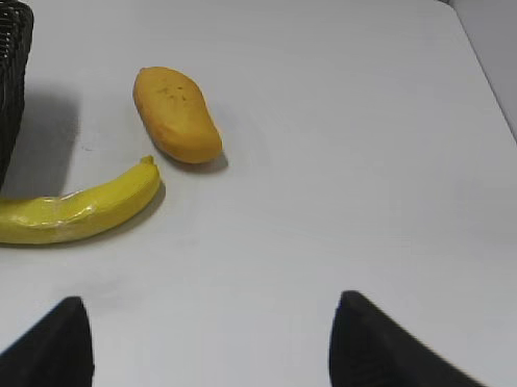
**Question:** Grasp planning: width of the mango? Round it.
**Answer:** 6 cm

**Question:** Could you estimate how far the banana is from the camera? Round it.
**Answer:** 39 cm

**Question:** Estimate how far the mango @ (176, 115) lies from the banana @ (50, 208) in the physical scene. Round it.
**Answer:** 13 cm

